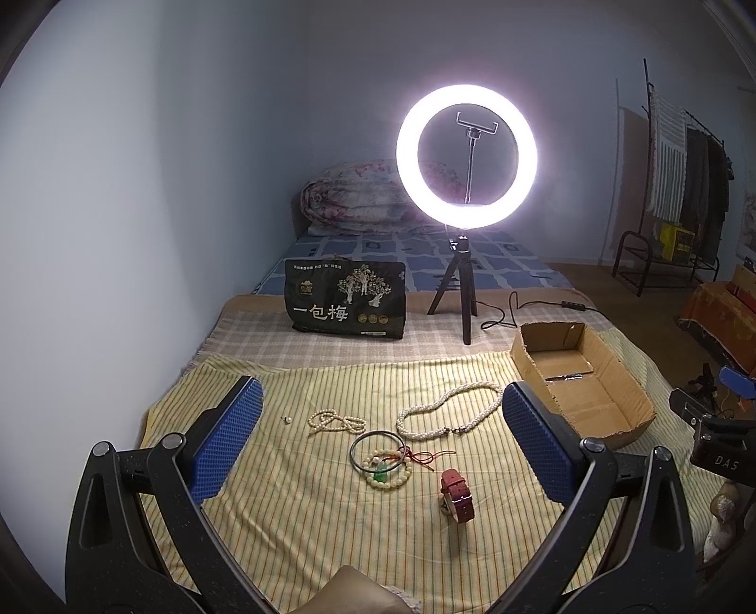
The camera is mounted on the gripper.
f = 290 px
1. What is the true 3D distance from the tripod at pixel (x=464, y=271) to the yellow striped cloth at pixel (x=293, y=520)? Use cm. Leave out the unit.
48.3
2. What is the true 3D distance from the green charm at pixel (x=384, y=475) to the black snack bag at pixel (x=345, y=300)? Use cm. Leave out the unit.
32.3
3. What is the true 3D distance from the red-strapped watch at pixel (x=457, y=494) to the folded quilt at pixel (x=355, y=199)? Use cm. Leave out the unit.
114.1
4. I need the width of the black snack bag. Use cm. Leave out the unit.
14.4
